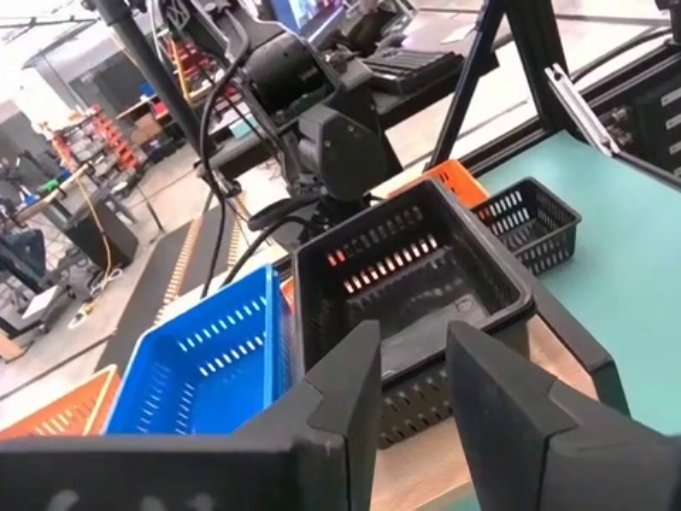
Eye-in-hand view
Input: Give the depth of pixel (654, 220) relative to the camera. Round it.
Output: About 45 centimetres from the camera.
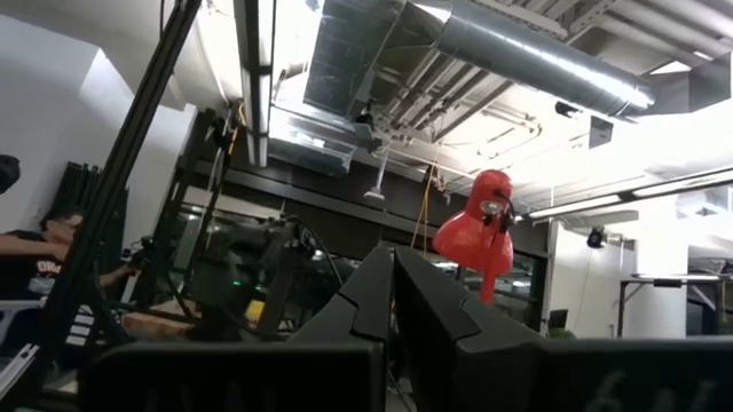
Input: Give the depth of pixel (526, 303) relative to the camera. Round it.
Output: About 464 centimetres from the camera.
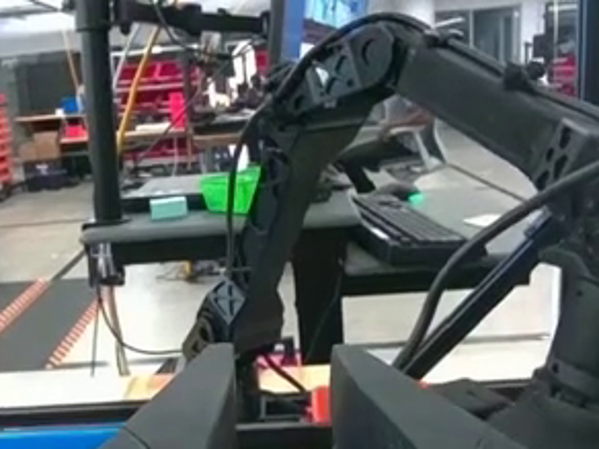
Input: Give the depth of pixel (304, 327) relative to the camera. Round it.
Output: About 113 centimetres from the camera.
